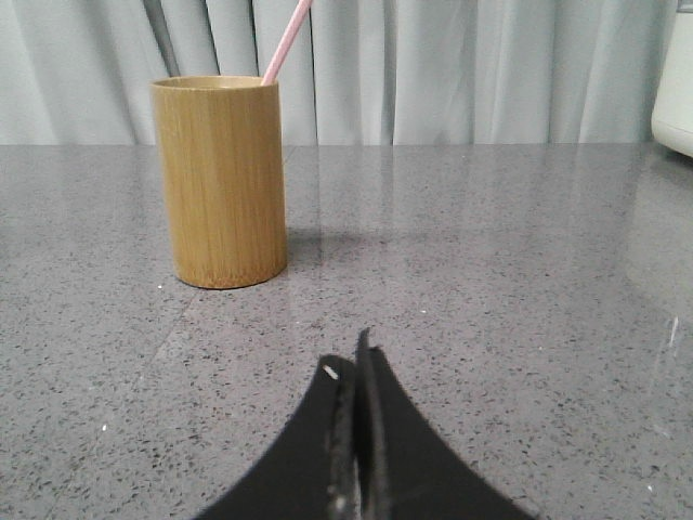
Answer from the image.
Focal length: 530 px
The point at (553, 404) has a depth from the camera of 24.8 centimeters.
The camera depth at the chopstick seen at (287, 41) is 33.9 centimeters.
The camera is separated from the point at (316, 43) by 71.1 centimeters.
The point at (370, 63) lies at roughly 73.0 centimeters from the camera.
